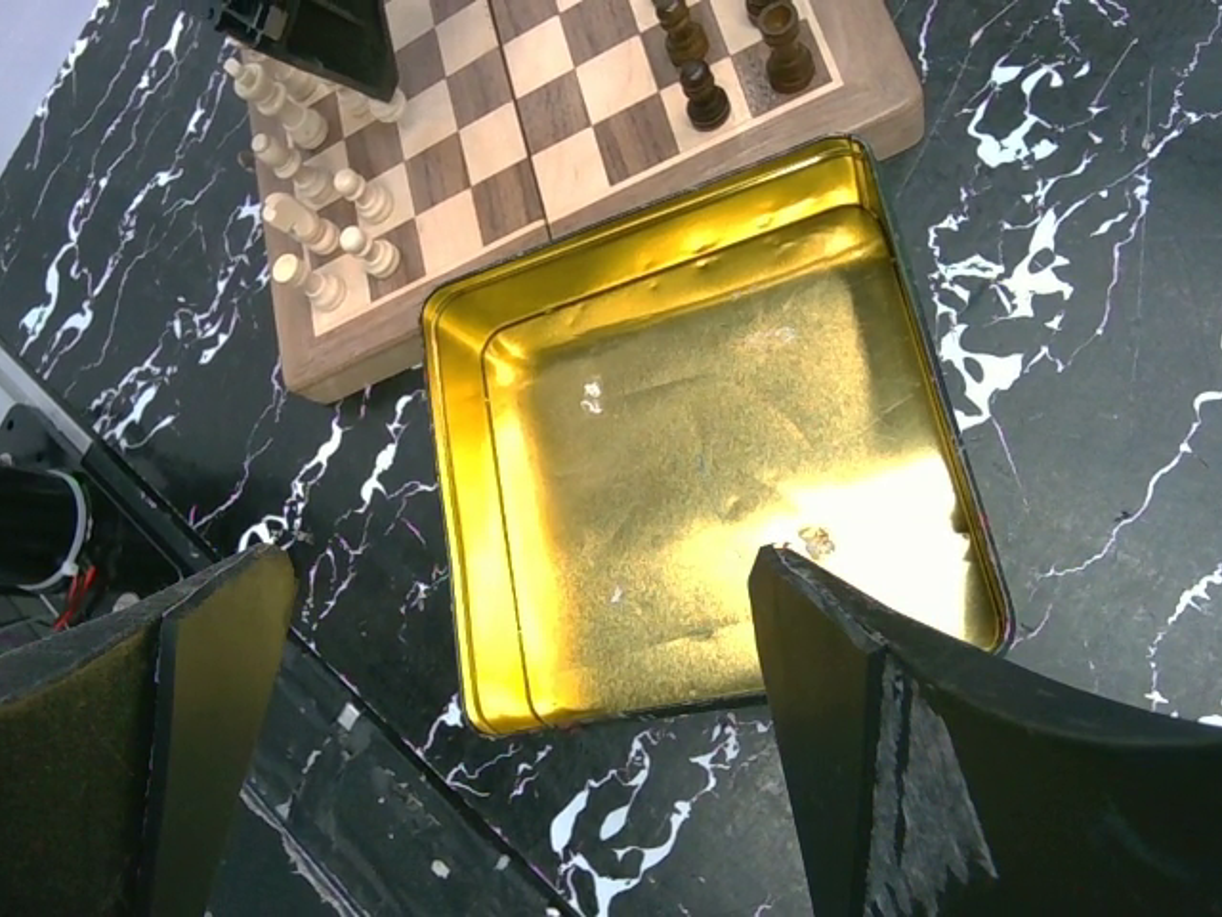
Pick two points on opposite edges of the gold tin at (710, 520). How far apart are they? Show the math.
Physical span ≈ 17.4 cm
Endpoints: (652, 207), (743, 694)
Span in pixels = √((743 - 652)² + (694 - 207)²) = 495 px
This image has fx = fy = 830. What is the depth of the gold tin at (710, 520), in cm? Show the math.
Distance from the camera = focal length · physical span / span in pixels = 830 · 17.4 / 495 = 29.2 cm
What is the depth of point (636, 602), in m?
0.313
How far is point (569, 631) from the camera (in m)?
0.322
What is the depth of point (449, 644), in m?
0.347
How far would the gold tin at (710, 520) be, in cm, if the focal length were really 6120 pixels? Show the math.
Distance from the camera = focal length · physical span / span in pixels = 6120 · 17.4 / 495 = 215.1 cm
